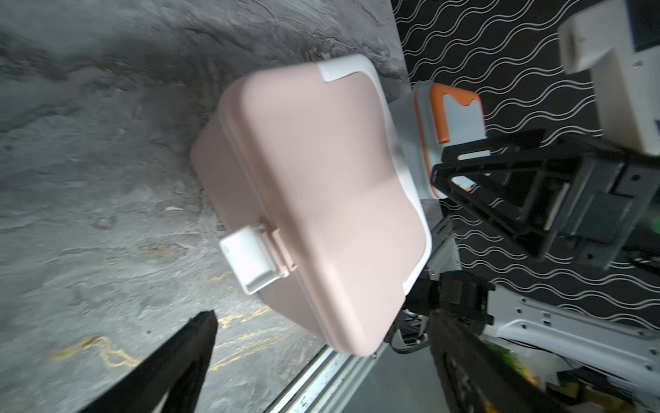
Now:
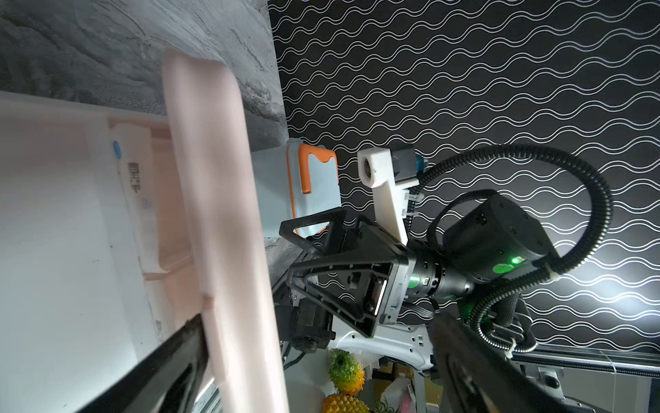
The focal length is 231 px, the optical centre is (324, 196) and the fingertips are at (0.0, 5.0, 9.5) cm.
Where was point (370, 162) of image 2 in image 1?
[572, 26]
